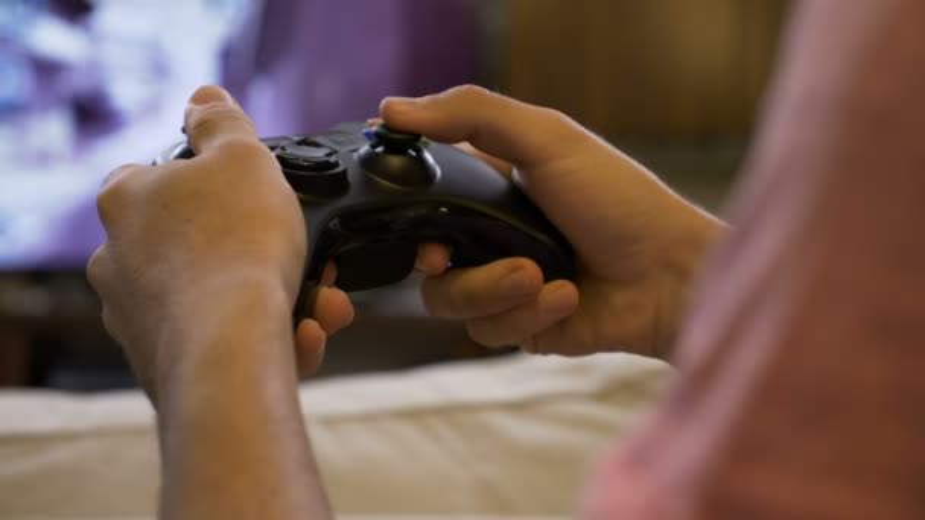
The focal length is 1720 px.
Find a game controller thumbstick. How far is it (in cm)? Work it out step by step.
Position in the image: (397, 158)
Opposite edges: (364, 146), (437, 177)
Size in pixels = sqrt((437 - 364)^2 + (177 - 146)^2) = 79 px
Physical size: about 2.5 cm
Distance from the camera = focal length * physical size / size in pixels = 1720 * 2.5 / 79 = 54.4 cm
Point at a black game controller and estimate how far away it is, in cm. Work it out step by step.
Position in the image: (402, 206)
Opposite edges: (155, 160), (569, 245)
Size in pixels = sqrt((569 - 155)^2 + (245 - 160)^2) = 423 px
Physical size: about 13.4 cm
Distance from the camera = focal length * physical size / size in pixels = 1720 * 13.4 / 423 = 54.5 cm
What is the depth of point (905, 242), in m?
0.33
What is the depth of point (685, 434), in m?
0.34
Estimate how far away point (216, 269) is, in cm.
45.5
